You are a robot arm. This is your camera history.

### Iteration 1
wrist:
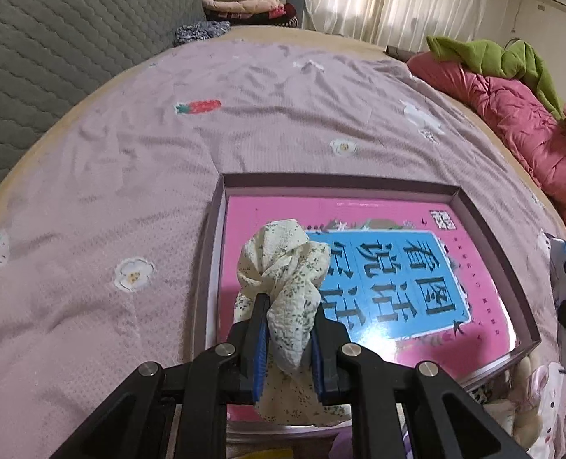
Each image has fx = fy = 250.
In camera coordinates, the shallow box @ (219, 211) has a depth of 226 millimeters.

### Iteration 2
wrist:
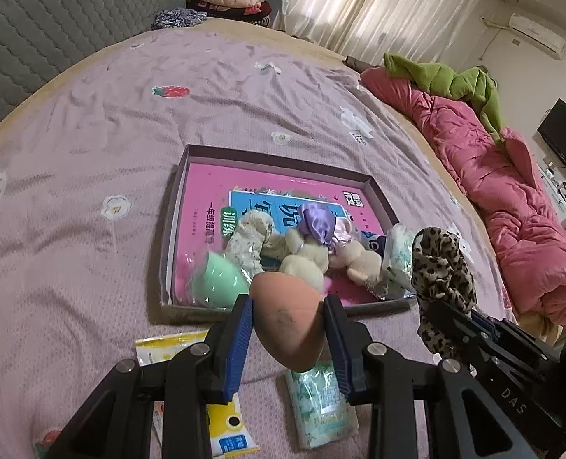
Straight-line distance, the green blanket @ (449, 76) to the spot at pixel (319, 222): 1102 millimeters.
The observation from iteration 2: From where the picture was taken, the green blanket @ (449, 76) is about 773 millimeters away.

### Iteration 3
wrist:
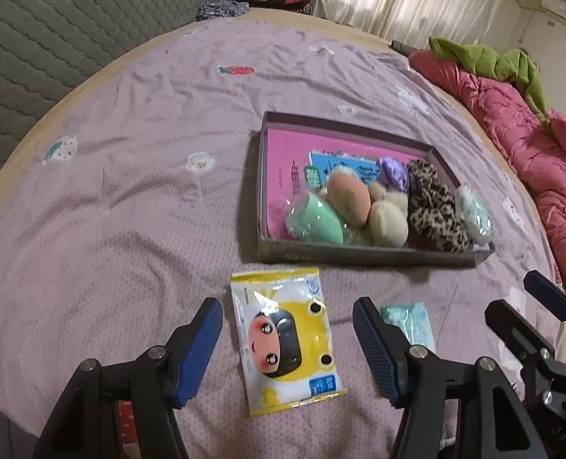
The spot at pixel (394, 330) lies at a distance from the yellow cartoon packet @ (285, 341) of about 108 millimeters.
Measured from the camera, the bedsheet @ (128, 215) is 220 millimeters away.

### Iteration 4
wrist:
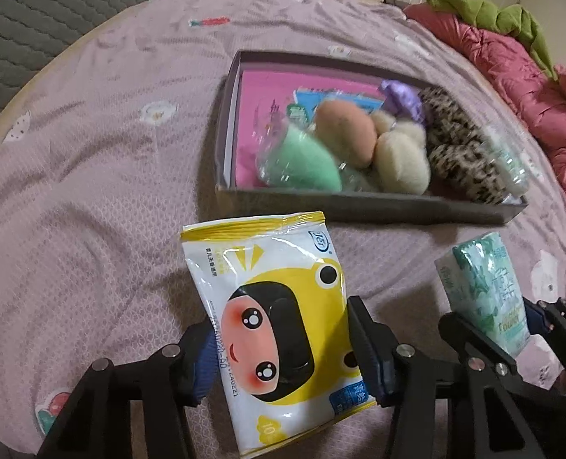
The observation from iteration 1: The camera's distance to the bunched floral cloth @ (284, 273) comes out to 115 millimeters.
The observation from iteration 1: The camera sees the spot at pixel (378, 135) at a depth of 352 millimeters.
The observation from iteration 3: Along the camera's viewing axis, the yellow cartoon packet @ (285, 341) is 175 millimeters out.
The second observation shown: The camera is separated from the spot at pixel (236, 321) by 96 millimeters.
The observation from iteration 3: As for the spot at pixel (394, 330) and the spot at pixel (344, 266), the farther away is the spot at pixel (344, 266).
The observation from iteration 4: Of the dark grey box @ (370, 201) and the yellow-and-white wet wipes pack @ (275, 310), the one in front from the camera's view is the yellow-and-white wet wipes pack.
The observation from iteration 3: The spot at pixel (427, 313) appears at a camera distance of 222 millimeters.
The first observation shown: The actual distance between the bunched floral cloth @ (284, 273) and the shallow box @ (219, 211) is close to 131 millimeters.
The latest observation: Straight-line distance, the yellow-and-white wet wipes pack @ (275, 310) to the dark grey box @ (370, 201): 87 millimeters.
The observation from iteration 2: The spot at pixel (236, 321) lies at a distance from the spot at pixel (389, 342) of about 230 millimeters.
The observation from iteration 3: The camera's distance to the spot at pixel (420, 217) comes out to 228 millimeters.
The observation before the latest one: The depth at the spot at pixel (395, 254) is 220 millimeters.
